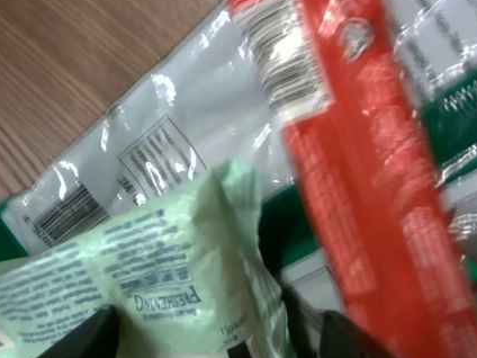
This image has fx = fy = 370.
> Is the orange pack at x=314, y=32 at a distance of less than 35 mm from the tips of the gripper fingers? Write 1 for yes and 0 for no.
0
